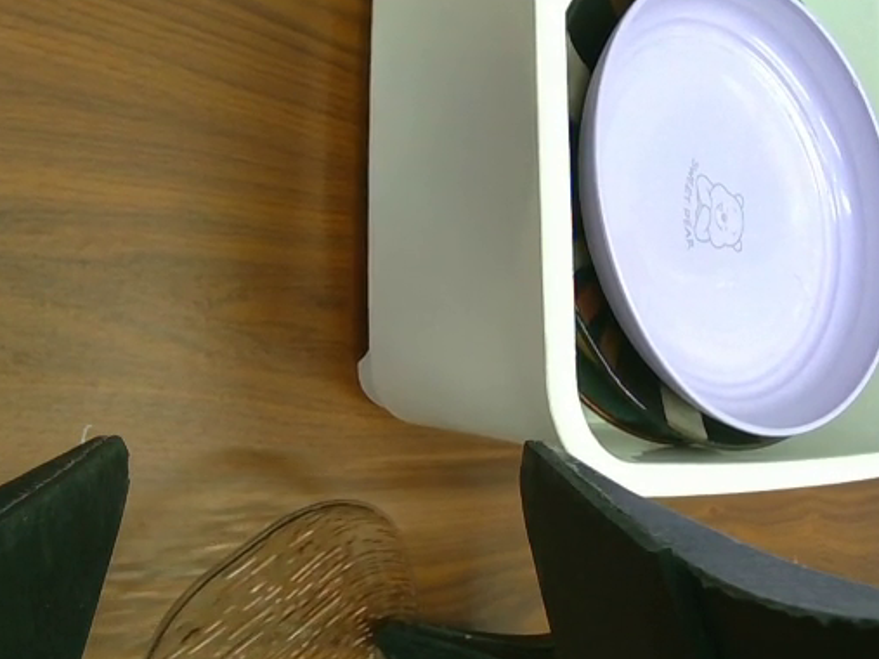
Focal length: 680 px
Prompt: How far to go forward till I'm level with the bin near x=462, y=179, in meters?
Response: Approx. 0.148 metres.

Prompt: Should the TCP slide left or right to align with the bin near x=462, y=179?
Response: Right.

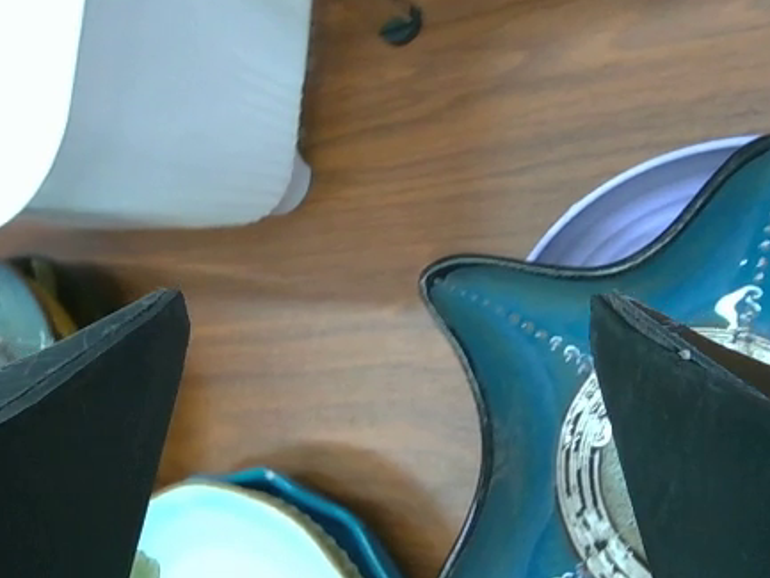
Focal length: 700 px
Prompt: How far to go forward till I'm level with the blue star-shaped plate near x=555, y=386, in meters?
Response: Approx. 0.038 metres.

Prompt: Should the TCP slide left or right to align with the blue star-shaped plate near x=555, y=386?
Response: Right.

